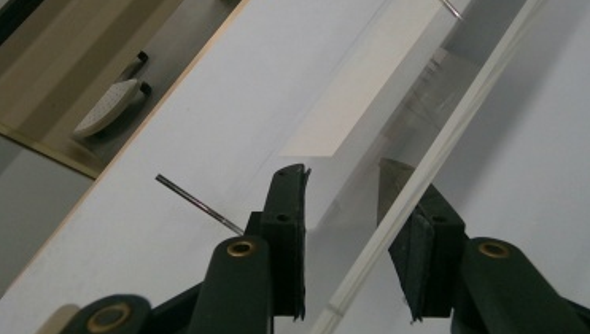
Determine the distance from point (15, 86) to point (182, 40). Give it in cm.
Somewhere around 96.7 centimetres.
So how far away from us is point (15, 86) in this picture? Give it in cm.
Roughly 114.8 centimetres.
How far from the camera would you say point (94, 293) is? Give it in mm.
Around 343 millimetres.
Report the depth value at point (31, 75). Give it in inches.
It's 45.9 inches away.
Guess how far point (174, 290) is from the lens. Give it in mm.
296 millimetres or so.
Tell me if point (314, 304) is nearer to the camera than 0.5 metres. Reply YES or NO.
YES
